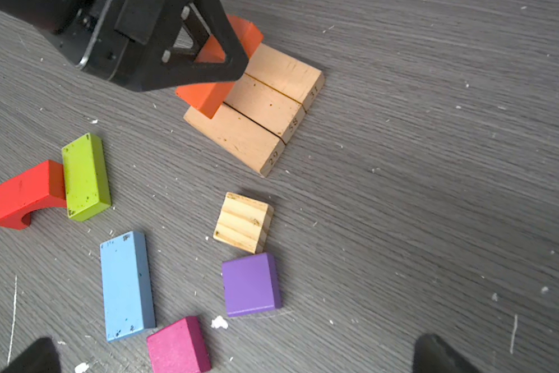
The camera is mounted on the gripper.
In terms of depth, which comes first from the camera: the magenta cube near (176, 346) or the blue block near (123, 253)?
the magenta cube
